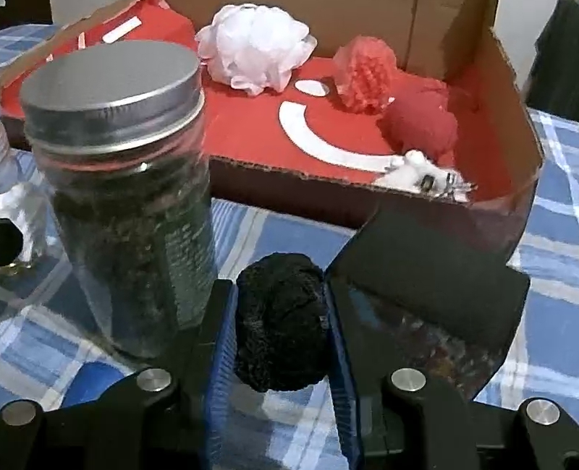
Is it the surface at 196,416 or the surface at 442,276 that's closer to the camera? Answer: the surface at 196,416
Depth check: which is nearer the camera, the surface at 466,104 or the surface at 561,363? Answer: the surface at 561,363
Depth to the surface at 524,184, please. Answer: 0.200 metres
Compute the depth of the surface at 565,71 in camera coordinates. Answer: 0.941 metres
So how far is the surface at 71,337 from the surface at 524,184? Answer: 0.231 metres
How far into the scene is the surface at 71,337, counting from the camera? Answer: 0.189 metres
